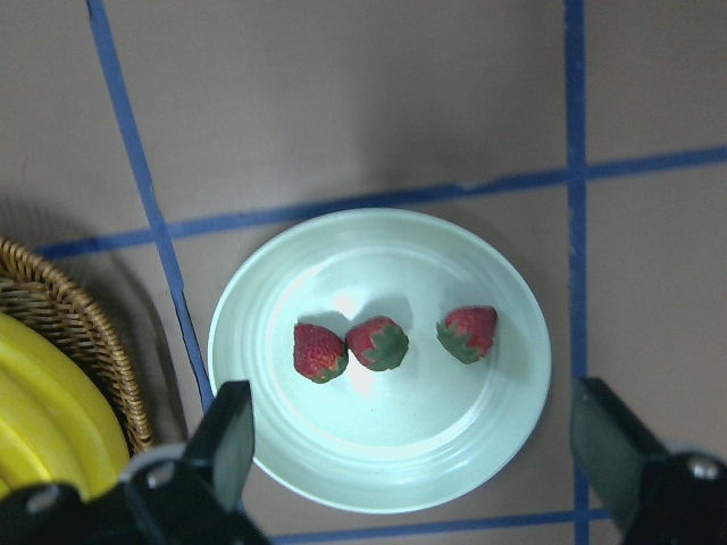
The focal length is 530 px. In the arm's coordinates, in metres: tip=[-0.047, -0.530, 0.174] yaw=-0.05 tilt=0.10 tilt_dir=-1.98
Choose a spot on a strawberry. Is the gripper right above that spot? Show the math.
Strawberry: at (466, 332)
Going straight down, the gripper lands at: (407, 262)
Gap right in the picture: about 0.032 m
Gap up in the picture: about -0.034 m
Picture right, in the arm's axes = (cos(yaw), sin(yaw)) = (cos(-0.05), sin(-0.05)) = (0.999, -0.050)
Picture up, in the arm's axes = (-sin(yaw), cos(yaw)) = (0.050, 0.999)
Move = gap right * picture right + gap up * picture up = 0.032 * (0.999, -0.050) + (-0.034) * (0.050, 0.999) = (0.030, -0.036) m
New position = tip + move = (-0.047, -0.530) + (0.030, -0.036) = (-0.017, -0.566) m
Distance to move = sqrt(0.030^2 + (-0.036)^2) = 0.047 m
Lined up (within 0.02 m)? 0.047 >= 0.02, so no
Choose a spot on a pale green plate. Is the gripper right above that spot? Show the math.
Pale green plate: at (400, 439)
Going straight down, the gripper lands at: (407, 262)
Gap right in the picture: about -0.004 m
Gap up in the picture: about -0.122 m
Picture right, in the arm's axes = (cos(yaw), sin(yaw)) = (cos(-0.05), sin(-0.05)) = (0.999, -0.050)
Picture up, in the arm's axes = (-sin(yaw), cos(yaw)) = (0.050, 0.999)
Move = gap right * picture right + gap up * picture up = -0.004 * (0.999, -0.050) + (-0.122) * (0.050, 0.999) = (-0.010, -0.122) m
New position = tip + move = (-0.047, -0.530) + (-0.010, -0.122) = (-0.057, -0.652) m
Distance to move = sqrt((-0.010)^2 + (-0.122)^2) = 0.122 m
Lined up (within 0.02 m)? 0.122 >= 0.02, so no
